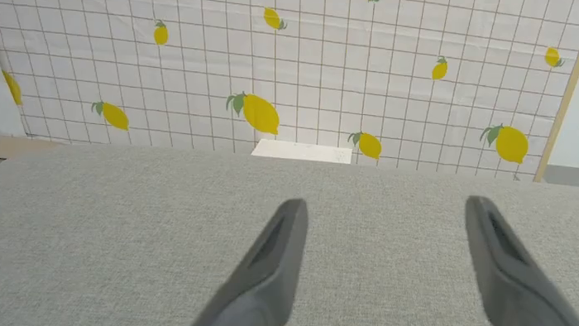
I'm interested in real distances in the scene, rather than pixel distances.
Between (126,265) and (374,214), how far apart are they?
0.19 metres

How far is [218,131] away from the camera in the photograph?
1.01m

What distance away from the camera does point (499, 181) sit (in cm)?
41.3

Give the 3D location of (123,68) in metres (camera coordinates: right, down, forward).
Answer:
(-0.355, -0.206, 0.972)

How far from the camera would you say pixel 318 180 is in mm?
398

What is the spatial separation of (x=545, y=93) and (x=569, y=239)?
63.5 centimetres

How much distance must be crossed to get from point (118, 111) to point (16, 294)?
813 mm

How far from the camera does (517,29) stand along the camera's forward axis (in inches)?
30.09

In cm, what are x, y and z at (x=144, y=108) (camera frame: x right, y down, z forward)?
(-32.6, -12.4, 101.2)

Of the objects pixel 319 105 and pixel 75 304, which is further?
pixel 319 105

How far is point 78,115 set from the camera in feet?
3.45

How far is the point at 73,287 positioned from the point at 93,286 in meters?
0.01

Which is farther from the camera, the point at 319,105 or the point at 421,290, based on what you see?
the point at 319,105

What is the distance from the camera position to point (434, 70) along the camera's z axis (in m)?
0.84

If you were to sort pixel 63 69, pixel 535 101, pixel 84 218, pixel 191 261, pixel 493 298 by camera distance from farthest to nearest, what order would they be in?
pixel 63 69, pixel 535 101, pixel 84 218, pixel 191 261, pixel 493 298

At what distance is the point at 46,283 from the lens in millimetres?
280

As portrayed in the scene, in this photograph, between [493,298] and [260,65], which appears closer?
[493,298]

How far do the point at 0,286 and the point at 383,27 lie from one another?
0.75m

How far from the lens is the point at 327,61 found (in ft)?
2.87

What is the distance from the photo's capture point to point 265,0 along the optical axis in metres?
0.84

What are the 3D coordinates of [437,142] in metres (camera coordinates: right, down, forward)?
(0.347, -0.050, 0.907)

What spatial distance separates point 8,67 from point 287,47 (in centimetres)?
63.3

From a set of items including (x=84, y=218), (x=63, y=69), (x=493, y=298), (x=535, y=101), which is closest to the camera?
(x=493, y=298)
